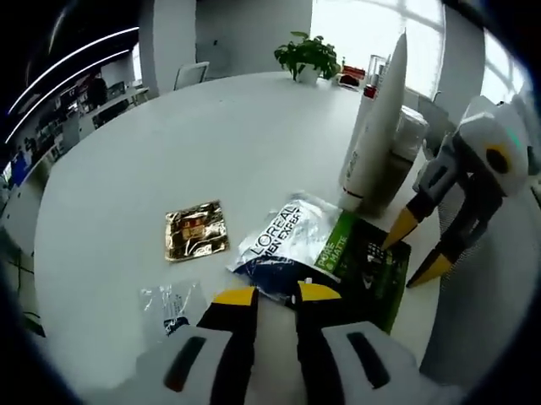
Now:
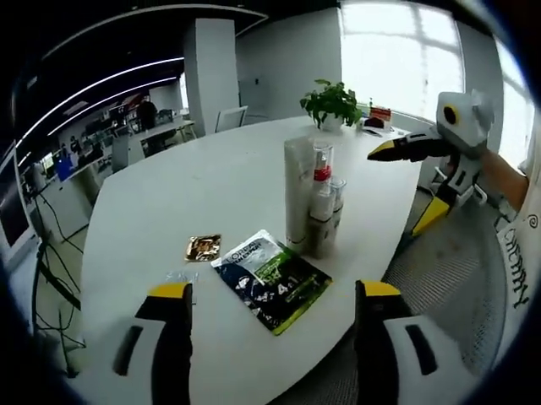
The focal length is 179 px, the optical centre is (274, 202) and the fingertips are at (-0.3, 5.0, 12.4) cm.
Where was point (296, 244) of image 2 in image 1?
[362, 202]
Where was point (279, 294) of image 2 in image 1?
[366, 288]
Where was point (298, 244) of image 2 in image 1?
[362, 199]
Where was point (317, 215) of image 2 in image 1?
[403, 153]
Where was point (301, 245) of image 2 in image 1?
[362, 200]
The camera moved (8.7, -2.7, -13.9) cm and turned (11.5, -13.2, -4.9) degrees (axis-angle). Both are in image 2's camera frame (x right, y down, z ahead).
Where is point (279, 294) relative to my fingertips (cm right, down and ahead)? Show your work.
Match in image 1: (366, 288)
Lens distortion: too large to triangulate
Depth ≈ 22.7 cm
Right of the camera ≈ 0.7 cm
Down from the camera ≈ 12.9 cm
From the fingertips = (right, down, depth) − fingertips = (0.7, 12.9, 22.7) − (-0.3, 5.0, 12.4) = (1.0, 7.9, 10.3) cm
Would the fingertips close on that exact spot? no
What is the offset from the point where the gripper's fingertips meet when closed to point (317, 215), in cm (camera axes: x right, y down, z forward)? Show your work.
Match in image 1: (403, 153)
Lens distortion: too large to triangulate
Depth ≈ 23.3 cm
Right of the camera = (x − centre x) × depth / focal length = (317 − 274) × 23.3 / 179 = 5.6 cm
Down from the camera = (y − centre y) × depth / focal length = (215 − 202) × 23.3 / 179 = 1.7 cm
From the fingertips = (right, down, depth) − fingertips = (5.6, 1.7, 23.3) − (-0.3, 5.0, 12.4) = (5.9, -3.3, 10.9) cm
Would the fingertips close on that exact spot? no
